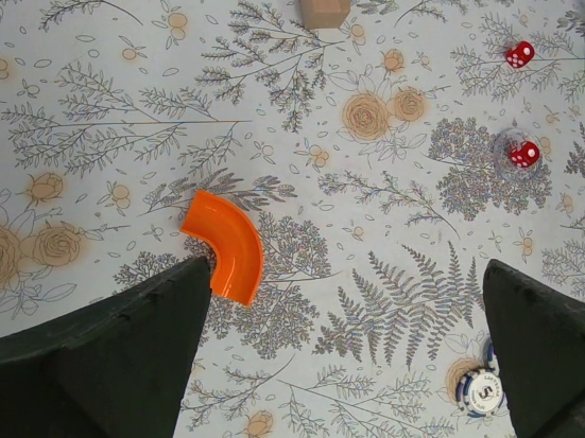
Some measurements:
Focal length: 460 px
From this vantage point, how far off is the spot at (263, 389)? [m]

0.343 m

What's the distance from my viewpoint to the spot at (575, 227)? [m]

0.403 m

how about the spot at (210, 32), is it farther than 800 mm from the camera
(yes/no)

no

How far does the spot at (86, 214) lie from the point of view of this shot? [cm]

32.5 cm

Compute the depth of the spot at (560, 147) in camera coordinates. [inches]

15.8 in

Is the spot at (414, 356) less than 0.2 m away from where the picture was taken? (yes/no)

no

